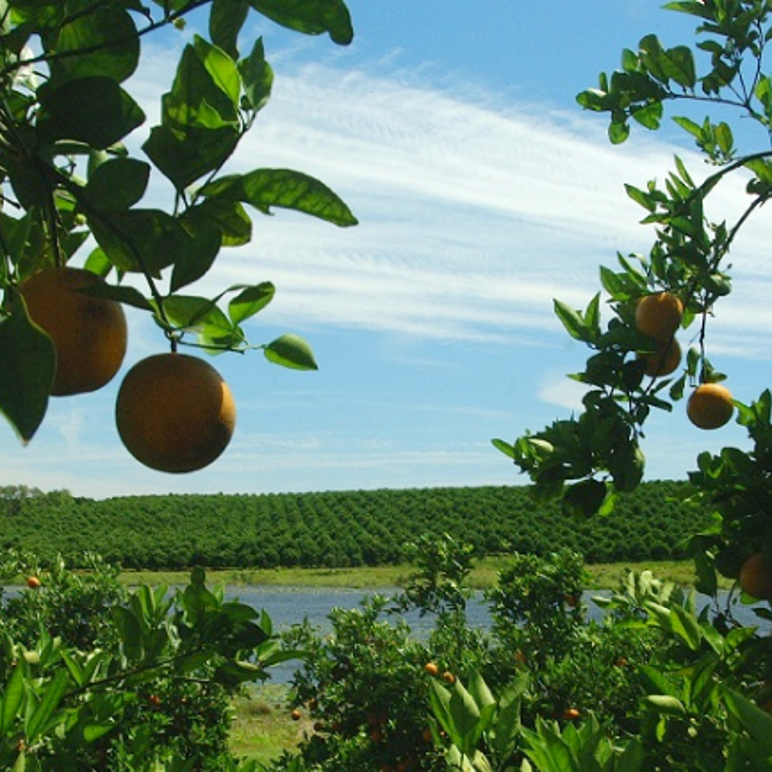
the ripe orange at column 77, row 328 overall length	7.6 cm
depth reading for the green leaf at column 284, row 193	83.6 cm
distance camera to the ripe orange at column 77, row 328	83.6 cm
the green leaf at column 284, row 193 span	8.9 cm
